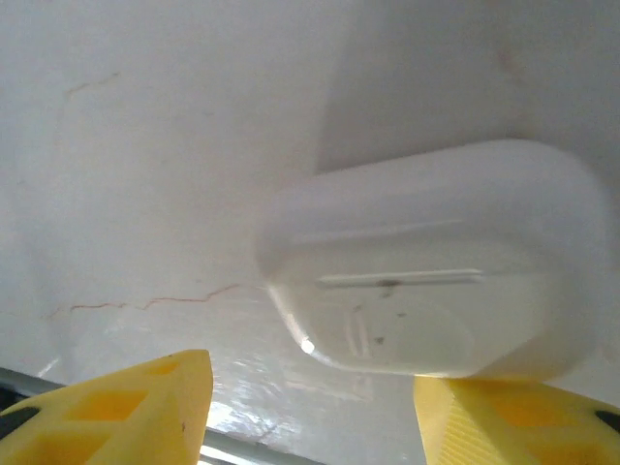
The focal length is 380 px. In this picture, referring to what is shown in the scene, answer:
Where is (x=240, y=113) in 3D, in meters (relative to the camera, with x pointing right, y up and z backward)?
(-0.014, 0.025, -0.079)

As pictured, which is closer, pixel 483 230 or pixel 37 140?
pixel 483 230

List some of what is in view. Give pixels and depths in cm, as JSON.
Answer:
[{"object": "white case", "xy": [436, 262], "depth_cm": 7.0}]

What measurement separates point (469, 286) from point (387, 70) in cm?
4.2

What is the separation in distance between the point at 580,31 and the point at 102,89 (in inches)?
3.72

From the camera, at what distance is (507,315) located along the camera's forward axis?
2.81 inches

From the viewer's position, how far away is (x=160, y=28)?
0.076 m

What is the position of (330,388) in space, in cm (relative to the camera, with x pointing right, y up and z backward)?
(0.7, -4.9, -11.8)

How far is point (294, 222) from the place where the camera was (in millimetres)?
82

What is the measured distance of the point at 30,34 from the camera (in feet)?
0.293

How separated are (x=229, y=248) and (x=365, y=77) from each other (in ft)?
0.187

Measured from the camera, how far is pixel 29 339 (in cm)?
19.7

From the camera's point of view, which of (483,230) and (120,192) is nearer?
(483,230)

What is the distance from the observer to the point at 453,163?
0.066 meters

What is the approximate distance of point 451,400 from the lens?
7.1cm

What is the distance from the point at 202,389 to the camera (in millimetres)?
87

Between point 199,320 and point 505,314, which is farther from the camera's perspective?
point 199,320

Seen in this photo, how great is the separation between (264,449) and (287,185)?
127mm
